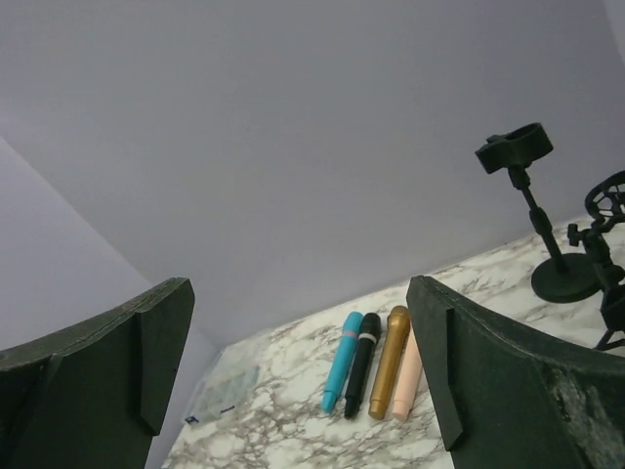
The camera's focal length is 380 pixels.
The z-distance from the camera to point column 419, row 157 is 76 cm.
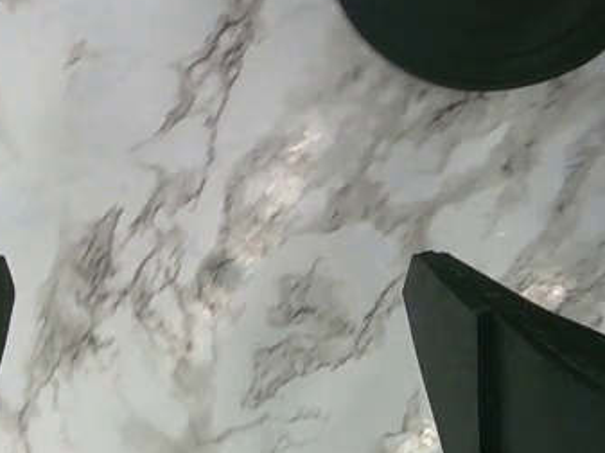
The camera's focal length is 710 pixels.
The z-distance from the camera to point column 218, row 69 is 27 cm.
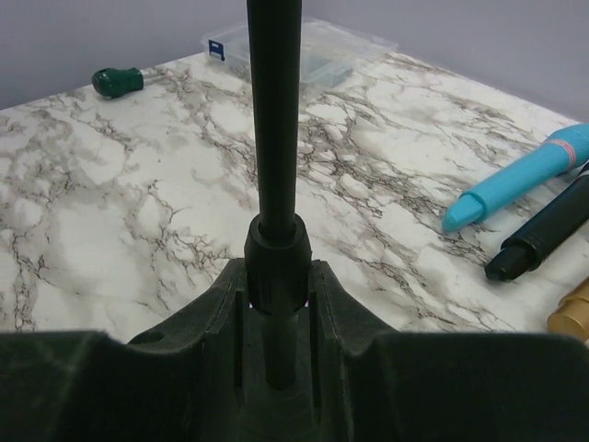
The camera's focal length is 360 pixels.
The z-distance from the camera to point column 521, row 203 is 36 cm.
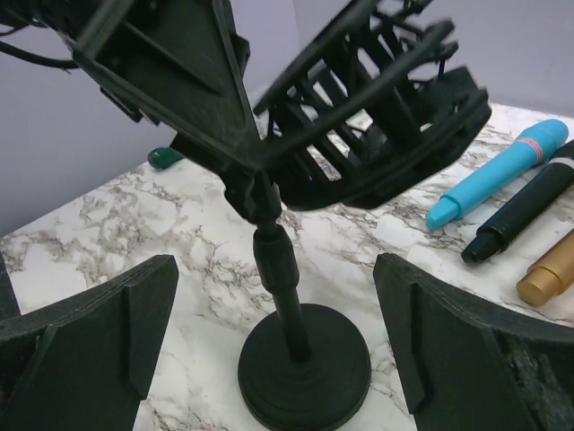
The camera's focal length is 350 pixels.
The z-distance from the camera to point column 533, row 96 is 54 cm.
